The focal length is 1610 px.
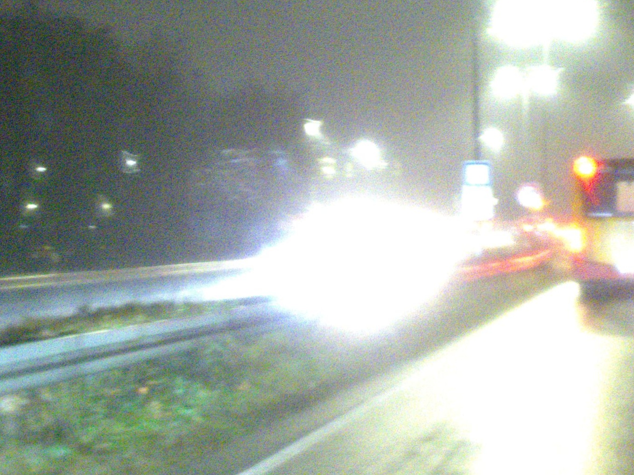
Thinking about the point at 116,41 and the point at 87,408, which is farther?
the point at 87,408

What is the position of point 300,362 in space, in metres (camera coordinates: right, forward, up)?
(-0.16, 16.26, -1.26)

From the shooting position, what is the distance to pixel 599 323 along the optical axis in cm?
3531

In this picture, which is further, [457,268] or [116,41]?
[457,268]

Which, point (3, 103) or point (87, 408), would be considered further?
point (87, 408)

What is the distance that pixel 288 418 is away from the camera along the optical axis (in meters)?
12.6

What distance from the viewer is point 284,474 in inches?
389

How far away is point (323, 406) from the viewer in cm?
1349

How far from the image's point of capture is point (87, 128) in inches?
347

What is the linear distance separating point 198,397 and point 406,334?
8.87m

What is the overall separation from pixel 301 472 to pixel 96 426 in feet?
5.89

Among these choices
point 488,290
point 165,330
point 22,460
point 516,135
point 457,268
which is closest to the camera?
point 22,460

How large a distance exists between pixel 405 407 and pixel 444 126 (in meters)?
24.2

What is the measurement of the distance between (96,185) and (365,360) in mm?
9023

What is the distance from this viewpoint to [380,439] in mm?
11449

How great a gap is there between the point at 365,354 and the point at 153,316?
19.3 feet

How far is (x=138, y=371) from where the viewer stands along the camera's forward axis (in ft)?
40.3

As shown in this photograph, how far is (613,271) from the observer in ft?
116

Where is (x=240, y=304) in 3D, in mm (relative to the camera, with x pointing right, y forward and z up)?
(-698, 14678, -611)

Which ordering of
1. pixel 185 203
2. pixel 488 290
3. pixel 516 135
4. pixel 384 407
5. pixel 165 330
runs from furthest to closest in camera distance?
pixel 185 203
pixel 516 135
pixel 488 290
pixel 384 407
pixel 165 330

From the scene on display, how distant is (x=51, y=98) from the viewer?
8.81 meters

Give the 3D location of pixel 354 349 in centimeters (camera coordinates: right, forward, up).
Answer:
(43, 1855, -128)

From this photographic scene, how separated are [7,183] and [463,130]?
2918 centimetres
